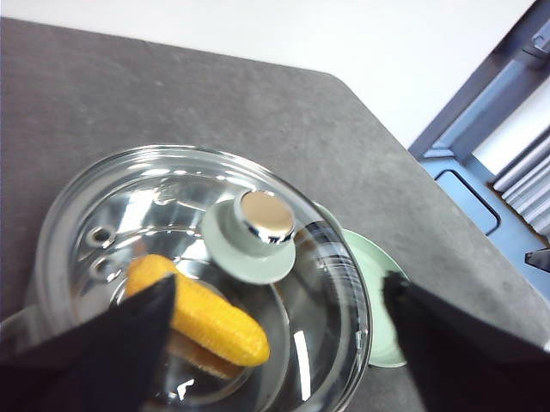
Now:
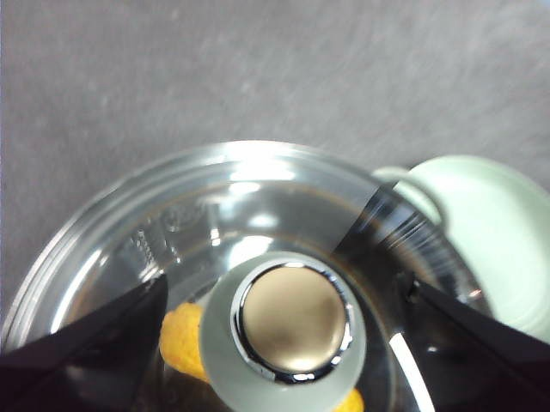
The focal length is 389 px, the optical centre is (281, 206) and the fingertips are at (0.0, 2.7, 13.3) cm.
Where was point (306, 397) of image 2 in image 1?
[260, 264]
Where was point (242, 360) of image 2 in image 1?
[236, 222]
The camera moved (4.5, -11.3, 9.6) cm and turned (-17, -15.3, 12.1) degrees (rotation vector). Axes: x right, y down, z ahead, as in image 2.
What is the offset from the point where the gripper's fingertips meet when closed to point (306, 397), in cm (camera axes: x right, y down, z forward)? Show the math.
Same point in image 1: (260, 264)
Lens distortion: small
Corrected for the turn = (260, 264) rotated by (17, 15.3, -12.1) degrees = (366, 140)
Shift in y = 140 - 397 = -257 px
Pixels from centre = 140 - 206 = -66 px
Depth = (focal length * move down - pixels from centre * move ahead) / shift = (389 * (-11.3) - (-66) * 9.6) / (-257) = (-4395.7 - (-633.6)) / (-257) = -3762.1 / (-257) = 14.6 cm
Right of the camera = (x - centre x) * depth / focal length = (306 - 281) * 14.6 / 389 = 0.9 cm
Down from the camera = (y - centre y) * depth / focal length = (397 - 206) * 14.6 / 389 = 7.2 cm
Offset = (right, down, depth) - fingertips = (0.9, 7.2, 14.6) - (0.0, 2.7, 13.3) = (0.9, 4.5, 1.3) cm
Is that point where the fingertips would close? no
